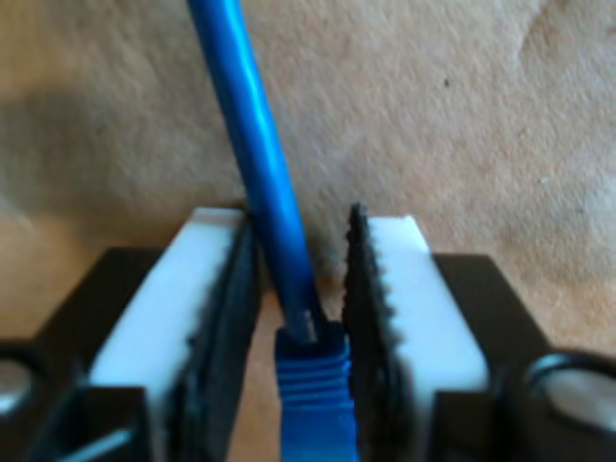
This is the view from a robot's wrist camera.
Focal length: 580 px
The scene depth at the spot at pixel (445,47) is 8.7 centimeters.
In this image, the depth of the spot at pixel (360,98) is roughly 8.8 centimeters.
The distance of the spot at pixel (445,47) from the spot at pixel (360,98) is about 1.4 centimeters.
The segment joining the spot at pixel (425,18) and the spot at pixel (377,201) has a length of 2.8 centimeters.
The actual distance between the spot at pixel (570,23) and the spot at pixel (323,75) is close to 3.7 centimeters.
The distance from the camera to the spot at pixel (570,23) is 8.8 centimeters.
